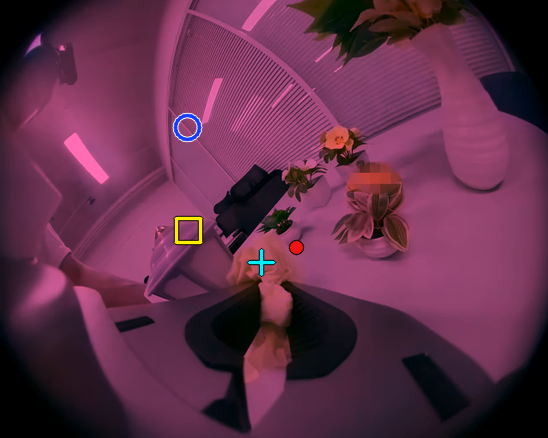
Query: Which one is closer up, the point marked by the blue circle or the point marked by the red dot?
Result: The point marked by the red dot.
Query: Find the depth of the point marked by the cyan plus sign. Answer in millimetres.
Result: 101 mm.
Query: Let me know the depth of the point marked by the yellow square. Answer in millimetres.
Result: 83 mm.
